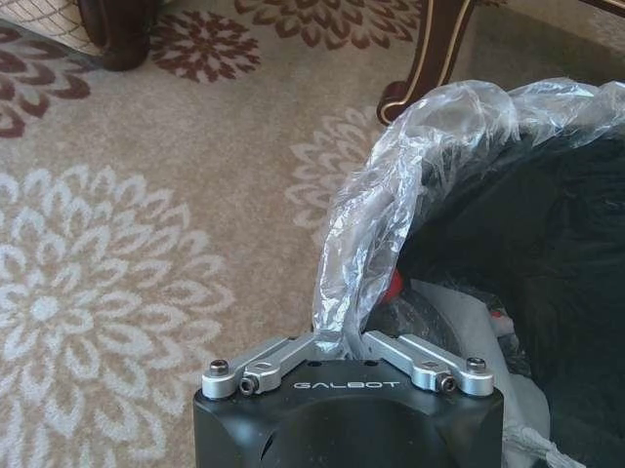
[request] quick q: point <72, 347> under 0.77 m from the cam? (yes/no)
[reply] Yes
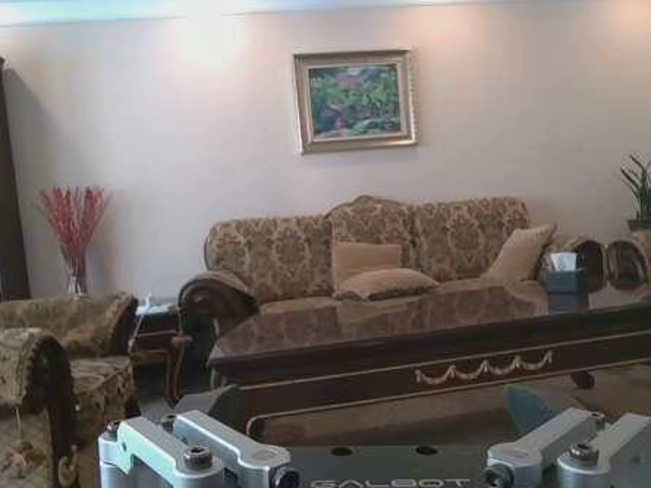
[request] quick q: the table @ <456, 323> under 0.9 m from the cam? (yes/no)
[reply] No
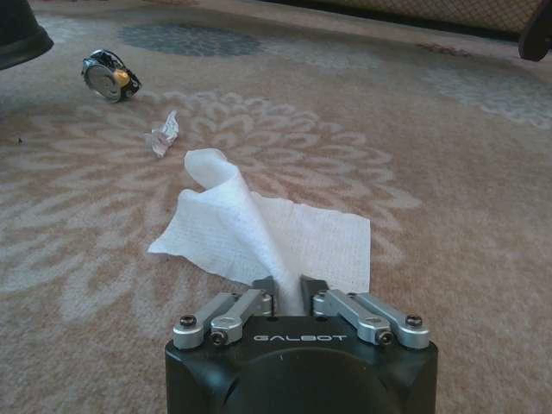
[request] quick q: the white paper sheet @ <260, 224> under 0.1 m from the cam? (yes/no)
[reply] No
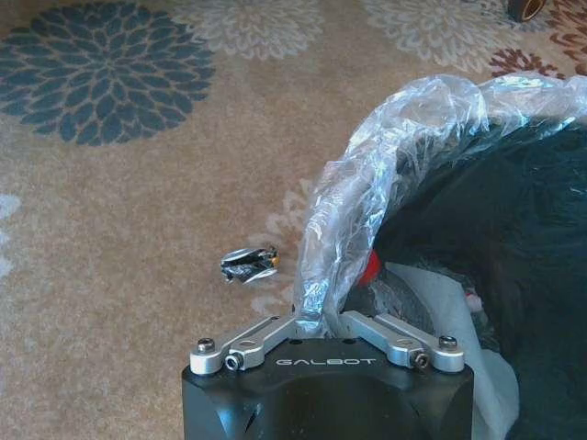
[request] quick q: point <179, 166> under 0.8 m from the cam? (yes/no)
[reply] Yes
